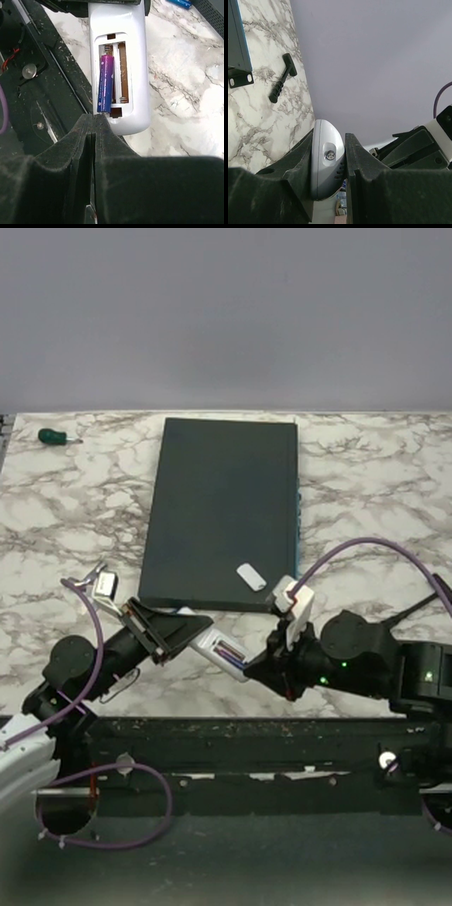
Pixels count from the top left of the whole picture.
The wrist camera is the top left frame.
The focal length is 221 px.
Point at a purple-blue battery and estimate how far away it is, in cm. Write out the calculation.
Position in the image: (105, 83)
Opposite edges: (104, 111), (107, 55)
Size in the image = √((107 - 104)² + (111 - 55)²) = 56 px
Actual size ≈ 4.2 cm
Depth = focal length × actual size / size in the image = 221 × 4.2 / 56 = 16.6 cm
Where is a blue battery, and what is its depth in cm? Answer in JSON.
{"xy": [178, 0], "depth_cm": 33.5}
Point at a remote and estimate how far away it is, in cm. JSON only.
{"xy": [130, 22], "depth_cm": 15.7}
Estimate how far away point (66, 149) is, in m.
0.085
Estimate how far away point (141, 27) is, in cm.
15.9
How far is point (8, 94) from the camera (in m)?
0.401
